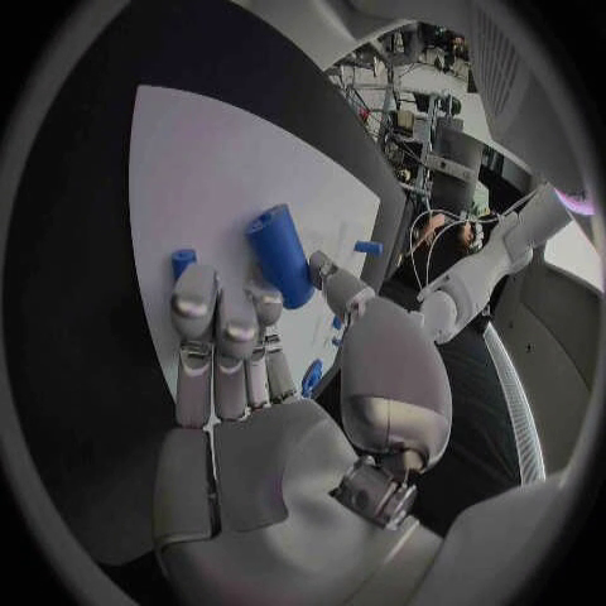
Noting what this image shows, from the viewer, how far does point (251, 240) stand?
113 millimetres

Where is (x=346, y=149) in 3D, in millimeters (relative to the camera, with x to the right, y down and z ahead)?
(59, -150, 171)

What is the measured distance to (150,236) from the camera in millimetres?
70

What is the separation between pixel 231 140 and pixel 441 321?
0.414 meters

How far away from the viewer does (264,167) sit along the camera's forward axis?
0.109 metres

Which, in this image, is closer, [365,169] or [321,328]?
[365,169]

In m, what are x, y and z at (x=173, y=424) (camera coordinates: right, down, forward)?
(-0.124, 0.098, 0.125)

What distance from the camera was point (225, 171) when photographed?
0.090 metres

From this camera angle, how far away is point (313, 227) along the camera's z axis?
0.578ft

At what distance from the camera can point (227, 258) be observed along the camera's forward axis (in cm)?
11.6

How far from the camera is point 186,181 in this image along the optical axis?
7.4 centimetres

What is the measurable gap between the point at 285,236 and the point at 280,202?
1.45 inches

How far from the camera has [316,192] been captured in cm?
15.9

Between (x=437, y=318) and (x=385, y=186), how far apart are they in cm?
25.7

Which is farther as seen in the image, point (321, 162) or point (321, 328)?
point (321, 328)

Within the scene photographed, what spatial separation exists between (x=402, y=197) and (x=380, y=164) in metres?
0.308

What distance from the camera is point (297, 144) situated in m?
0.120

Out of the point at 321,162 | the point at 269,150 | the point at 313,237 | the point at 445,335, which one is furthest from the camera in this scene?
the point at 445,335

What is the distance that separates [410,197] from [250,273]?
58.74 inches

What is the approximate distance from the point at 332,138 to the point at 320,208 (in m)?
0.066

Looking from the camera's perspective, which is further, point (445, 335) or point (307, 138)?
point (445, 335)

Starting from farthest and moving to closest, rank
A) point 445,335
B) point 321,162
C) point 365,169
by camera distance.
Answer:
point 445,335 > point 365,169 > point 321,162

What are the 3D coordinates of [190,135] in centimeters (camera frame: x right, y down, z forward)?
(-6.0, -7.4, 6.5)
